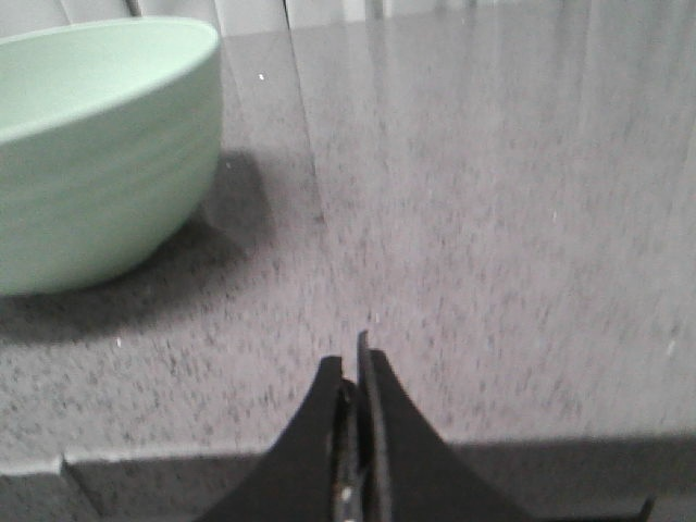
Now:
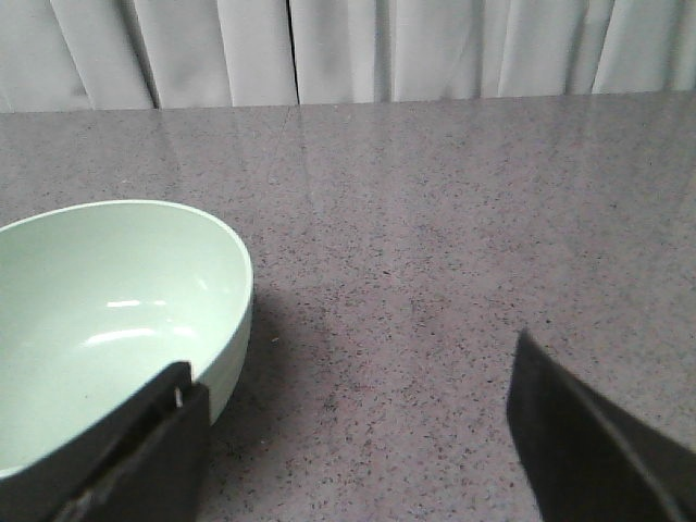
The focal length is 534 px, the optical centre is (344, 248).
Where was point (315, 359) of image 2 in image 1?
[305, 190]
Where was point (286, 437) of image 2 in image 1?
[273, 245]
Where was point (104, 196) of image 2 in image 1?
hidden
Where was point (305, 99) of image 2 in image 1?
[295, 23]
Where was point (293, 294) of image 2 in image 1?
[281, 149]
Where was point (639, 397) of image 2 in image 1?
[664, 185]
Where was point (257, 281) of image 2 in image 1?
[244, 143]
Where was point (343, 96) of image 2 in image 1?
[334, 16]
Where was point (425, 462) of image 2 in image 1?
[426, 250]
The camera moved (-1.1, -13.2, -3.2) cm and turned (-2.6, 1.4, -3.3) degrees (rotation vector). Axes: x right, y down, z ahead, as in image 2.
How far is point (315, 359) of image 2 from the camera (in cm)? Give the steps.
Same point in image 1: (305, 190)
Lens distortion: small
Without the rotation = (305, 190) rotated by (2.6, -1.4, 3.3) degrees = (296, 163)
Disparity in y = 163 − 359 = -196 px
Pixels from centre = 163 − 248 = -85 px
Depth = (focal length × move down − pixels from centre × move ahead) ÷ disparity = (534 × (-13.2) − (-85) × (-3.2)) ÷ (-196) = (-7048.8 − 272) ÷ (-196) = -7320.8 ÷ (-196) = 37.4 cm
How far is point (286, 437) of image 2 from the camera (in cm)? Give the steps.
Same point in image 1: (273, 245)
Lens distortion: small
Without the rotation = (273, 245) rotated by (2.6, -1.4, 3.3) degrees = (261, 216)
Disparity in y = 216 − 437 = -221 px
Pixels from centre = 216 − 248 = -32 px
Depth = (focal length × move down − pixels from centre × move ahead) ÷ disparity = (534 × (-13.2) − (-32) × (-3.2)) ÷ (-221) = (-7048.8 − 102.4) ÷ (-221) = -7151.2 ÷ (-221) = 32.4 cm
